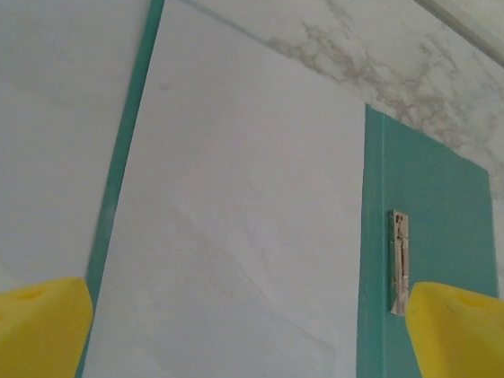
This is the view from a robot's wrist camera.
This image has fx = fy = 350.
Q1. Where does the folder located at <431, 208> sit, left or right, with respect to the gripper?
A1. right

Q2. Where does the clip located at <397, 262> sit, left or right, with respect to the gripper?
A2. right

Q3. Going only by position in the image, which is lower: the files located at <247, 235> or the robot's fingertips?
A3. the robot's fingertips

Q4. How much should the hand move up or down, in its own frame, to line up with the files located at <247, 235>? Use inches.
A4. down: 3.2 inches

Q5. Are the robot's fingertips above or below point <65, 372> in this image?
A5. above

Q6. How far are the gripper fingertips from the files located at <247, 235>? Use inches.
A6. approx. 6.3 inches

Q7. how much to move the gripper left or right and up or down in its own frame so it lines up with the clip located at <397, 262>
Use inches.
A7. right: 5.5 inches, down: 5.9 inches

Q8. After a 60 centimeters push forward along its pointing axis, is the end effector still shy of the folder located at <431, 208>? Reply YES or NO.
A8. NO

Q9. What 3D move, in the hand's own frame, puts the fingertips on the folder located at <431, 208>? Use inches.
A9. right: 8.0 inches, down: 5.5 inches, forward: 10.5 inches

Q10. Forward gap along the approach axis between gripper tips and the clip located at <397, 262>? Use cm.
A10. approx. 18.8 centimeters

